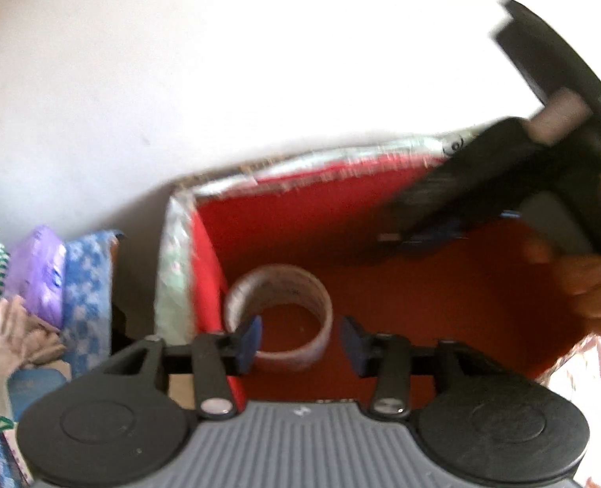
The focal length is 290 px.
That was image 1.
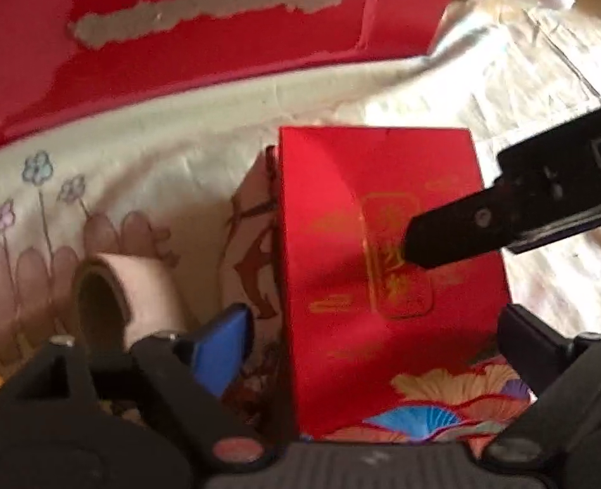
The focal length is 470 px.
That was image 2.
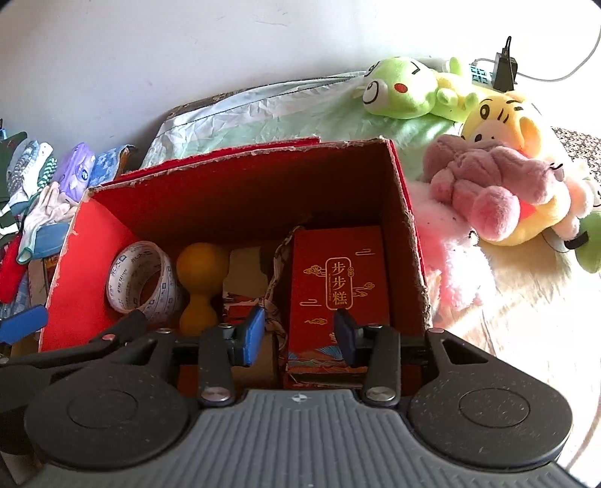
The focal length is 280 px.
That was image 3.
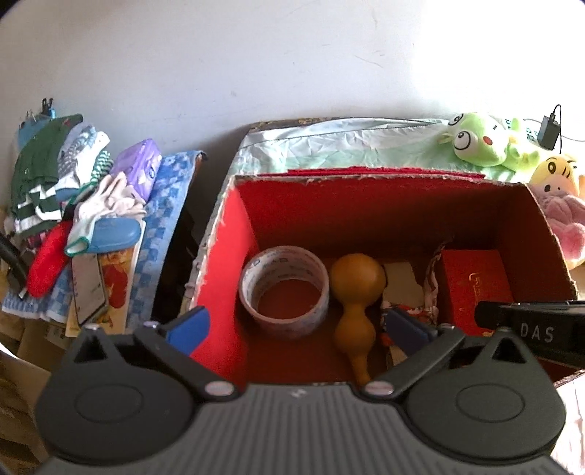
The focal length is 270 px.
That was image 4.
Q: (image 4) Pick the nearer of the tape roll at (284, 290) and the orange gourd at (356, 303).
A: the orange gourd
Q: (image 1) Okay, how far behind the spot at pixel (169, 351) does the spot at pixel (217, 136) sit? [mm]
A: 314 mm
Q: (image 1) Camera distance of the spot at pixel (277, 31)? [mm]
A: 304 mm
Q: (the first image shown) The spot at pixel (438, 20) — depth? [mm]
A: 309 mm
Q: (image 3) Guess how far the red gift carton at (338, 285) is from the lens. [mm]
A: 231 mm
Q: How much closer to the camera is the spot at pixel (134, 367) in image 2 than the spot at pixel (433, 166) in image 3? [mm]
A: 174 mm
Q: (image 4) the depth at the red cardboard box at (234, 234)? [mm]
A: 235 mm
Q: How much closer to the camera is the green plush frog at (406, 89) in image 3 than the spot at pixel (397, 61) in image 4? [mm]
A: 113 mm
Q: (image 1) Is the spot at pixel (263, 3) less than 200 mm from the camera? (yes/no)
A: no
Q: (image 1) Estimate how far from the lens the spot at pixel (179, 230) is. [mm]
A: 357 mm
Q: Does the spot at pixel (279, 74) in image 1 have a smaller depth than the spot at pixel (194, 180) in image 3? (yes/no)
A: no
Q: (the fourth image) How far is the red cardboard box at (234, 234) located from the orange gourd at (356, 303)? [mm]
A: 130 mm
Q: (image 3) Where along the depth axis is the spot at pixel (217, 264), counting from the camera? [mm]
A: 255 mm
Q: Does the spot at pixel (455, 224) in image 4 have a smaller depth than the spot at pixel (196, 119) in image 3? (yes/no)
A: yes
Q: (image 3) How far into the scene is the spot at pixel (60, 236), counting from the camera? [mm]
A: 369 mm
